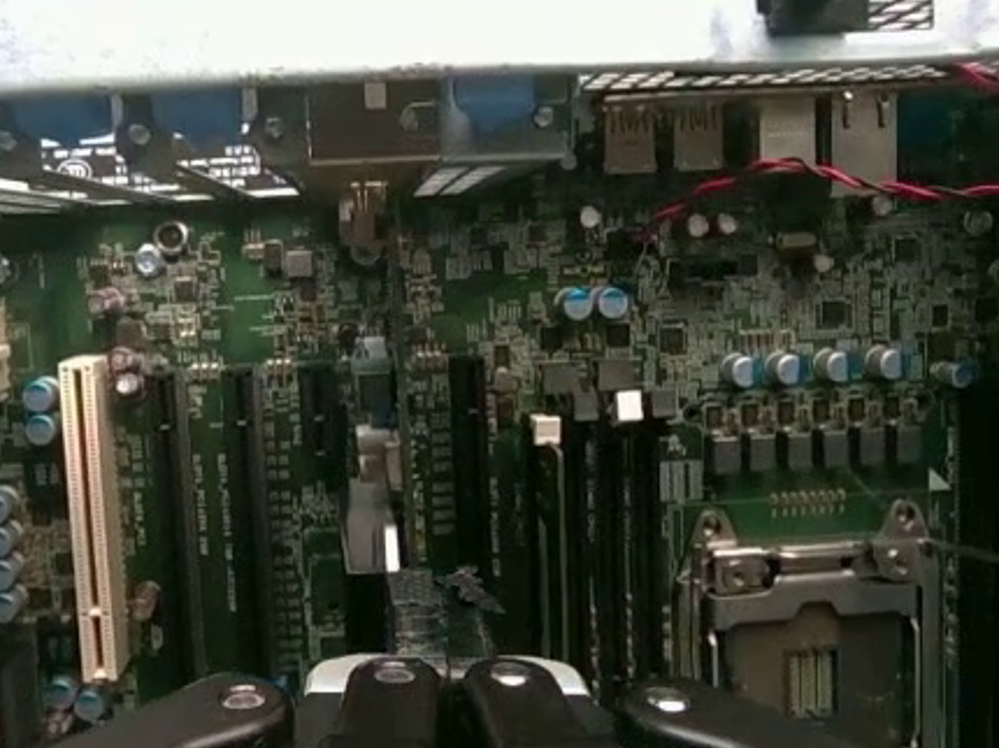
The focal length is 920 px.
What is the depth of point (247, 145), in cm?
13.9
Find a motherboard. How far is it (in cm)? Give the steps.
Location: (605, 412)
Endpoints: (9, 390), (958, 428)
Size in the image = √((958 − 9)² + (428 − 390)²) = 950 px
Real size ≈ 26.5 cm
Distance from the camera = focal length × real size ÷ size in the image = 920 × 26.5 ÷ 950 = 25.7 cm
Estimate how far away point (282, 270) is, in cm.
24.9
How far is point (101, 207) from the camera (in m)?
0.246
